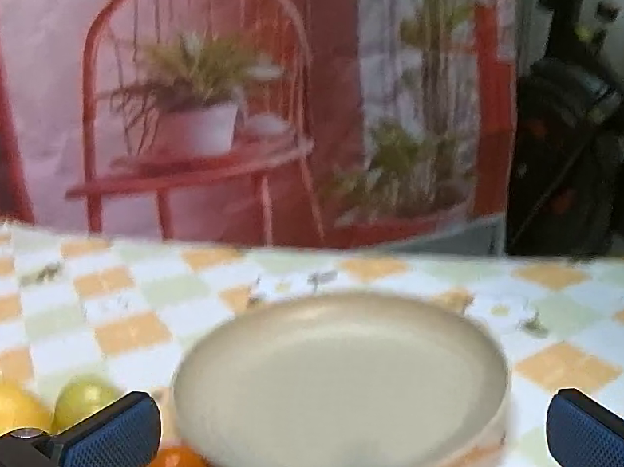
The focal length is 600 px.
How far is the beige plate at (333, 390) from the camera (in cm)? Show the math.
Real size ~ 19.0 cm
Edges: (172, 401), (508, 385)
Size in pixels = sqrt((508 - 172)**2 + (401 - 385)**2) = 336 px
Distance = focal length * real size / size in pixels = 600 * 19.0 / 336 = 33.9 cm
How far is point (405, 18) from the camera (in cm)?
110.2
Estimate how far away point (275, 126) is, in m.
1.05
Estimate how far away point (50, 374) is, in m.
0.38
